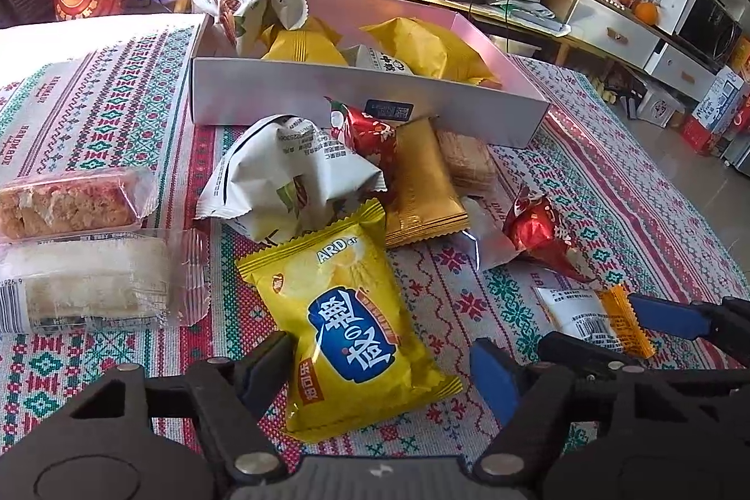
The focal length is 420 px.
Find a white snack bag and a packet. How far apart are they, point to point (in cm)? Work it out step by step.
White snack bag: at (282, 180), depth ≈ 15.3 cm
Packet: at (329, 289), depth ≈ 13.7 cm
Difference in the image plane ≈ 4.4 cm
Depth difference = 15.3 − 13.7 = 1.6 cm
Straight-line distance = √(difference in the image plane² + depth difference²) = √(4.4² + 1.6²) = 4.7 cm
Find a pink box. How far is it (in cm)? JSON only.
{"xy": [233, 92], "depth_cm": 21.5}
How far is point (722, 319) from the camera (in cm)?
15.5
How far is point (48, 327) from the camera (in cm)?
12.1
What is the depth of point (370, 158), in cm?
19.7
